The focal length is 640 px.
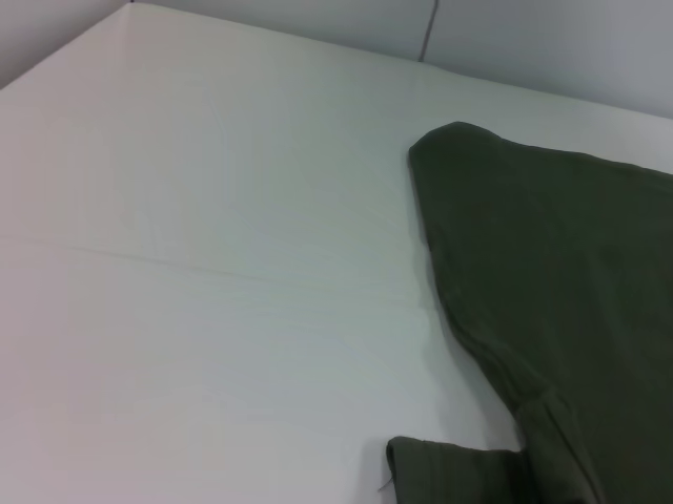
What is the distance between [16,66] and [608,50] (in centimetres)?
70.5

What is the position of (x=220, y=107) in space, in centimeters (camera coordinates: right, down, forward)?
(-9.5, -12.9, 55.5)

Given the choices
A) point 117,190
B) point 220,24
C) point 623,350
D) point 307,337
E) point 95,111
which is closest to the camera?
point 307,337

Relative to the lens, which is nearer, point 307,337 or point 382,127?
point 307,337

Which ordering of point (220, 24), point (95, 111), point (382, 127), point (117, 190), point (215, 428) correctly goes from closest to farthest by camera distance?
point (215, 428), point (117, 190), point (95, 111), point (382, 127), point (220, 24)

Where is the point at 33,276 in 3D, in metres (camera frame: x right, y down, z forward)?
(-0.139, 0.010, 0.304)

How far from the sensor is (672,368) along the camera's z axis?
34.3 cm

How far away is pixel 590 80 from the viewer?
0.866 meters

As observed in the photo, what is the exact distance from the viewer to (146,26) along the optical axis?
2.380ft

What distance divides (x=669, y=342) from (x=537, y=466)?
6.14 inches

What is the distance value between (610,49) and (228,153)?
61.0cm

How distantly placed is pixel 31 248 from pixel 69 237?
0.021m

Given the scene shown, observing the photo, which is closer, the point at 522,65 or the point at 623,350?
the point at 623,350

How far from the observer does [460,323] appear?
339 mm

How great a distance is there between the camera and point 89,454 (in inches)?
8.88

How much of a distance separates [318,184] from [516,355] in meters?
0.202

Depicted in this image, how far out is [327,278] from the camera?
354 millimetres

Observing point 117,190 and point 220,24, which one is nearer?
point 117,190

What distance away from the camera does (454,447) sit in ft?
0.860

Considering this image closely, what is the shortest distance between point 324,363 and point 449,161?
29.4 cm

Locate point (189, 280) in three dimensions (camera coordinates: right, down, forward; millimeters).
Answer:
(-71, 13, 326)

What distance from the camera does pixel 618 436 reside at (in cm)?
28.1

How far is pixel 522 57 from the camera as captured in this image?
2.802 ft
